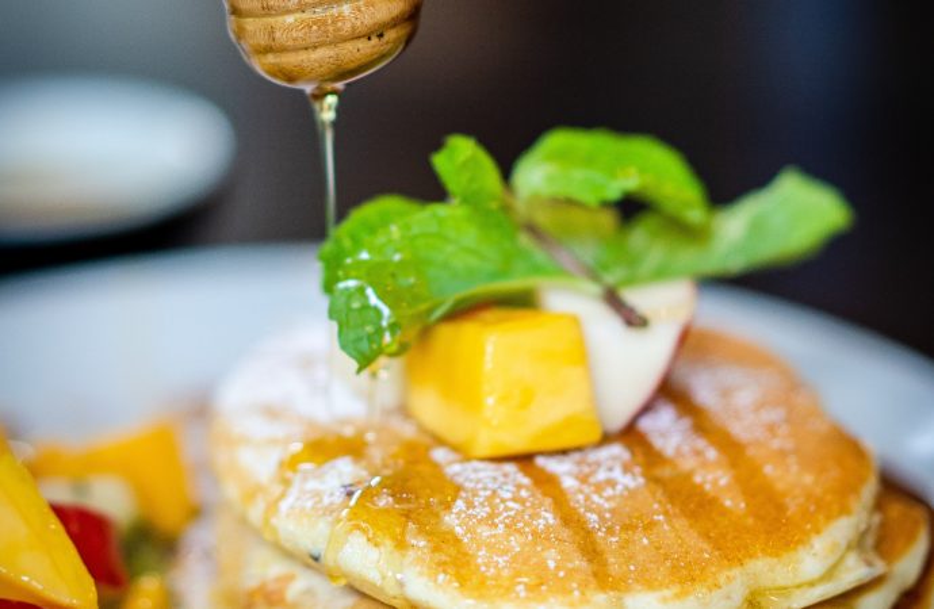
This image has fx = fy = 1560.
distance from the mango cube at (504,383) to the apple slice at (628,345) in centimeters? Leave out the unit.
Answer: 2.2
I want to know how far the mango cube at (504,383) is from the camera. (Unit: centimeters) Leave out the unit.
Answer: 19.5
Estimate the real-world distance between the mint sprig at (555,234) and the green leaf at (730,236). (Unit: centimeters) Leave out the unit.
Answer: 2.9
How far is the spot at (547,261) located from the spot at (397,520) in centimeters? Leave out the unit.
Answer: 4.5
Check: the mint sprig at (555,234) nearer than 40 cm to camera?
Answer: Yes.
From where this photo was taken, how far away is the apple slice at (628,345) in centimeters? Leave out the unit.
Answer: 20.8
